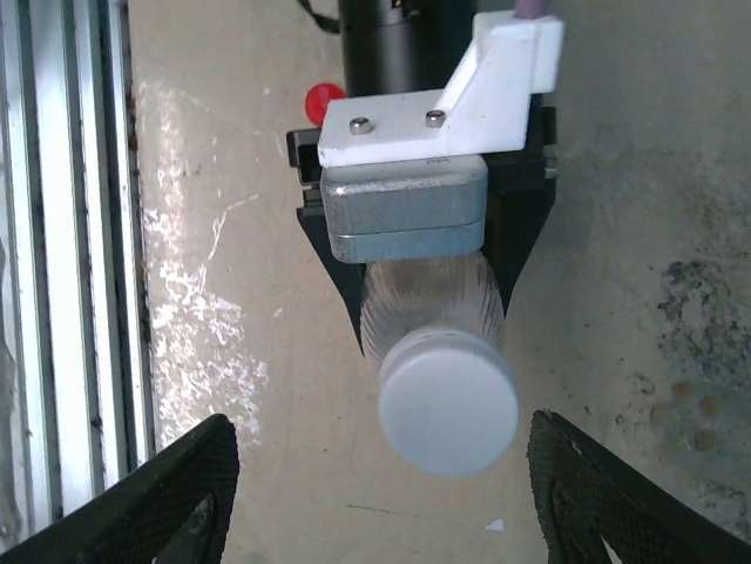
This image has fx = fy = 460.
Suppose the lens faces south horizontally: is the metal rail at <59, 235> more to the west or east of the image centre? East
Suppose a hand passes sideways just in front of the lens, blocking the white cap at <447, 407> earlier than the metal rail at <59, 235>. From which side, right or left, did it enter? Right
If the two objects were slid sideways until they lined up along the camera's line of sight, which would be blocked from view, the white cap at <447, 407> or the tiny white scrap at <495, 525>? The tiny white scrap
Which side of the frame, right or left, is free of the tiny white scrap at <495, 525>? Left
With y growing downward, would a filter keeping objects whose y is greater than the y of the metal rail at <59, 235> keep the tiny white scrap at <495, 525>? Yes
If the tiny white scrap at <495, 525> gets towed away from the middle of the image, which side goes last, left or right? Left
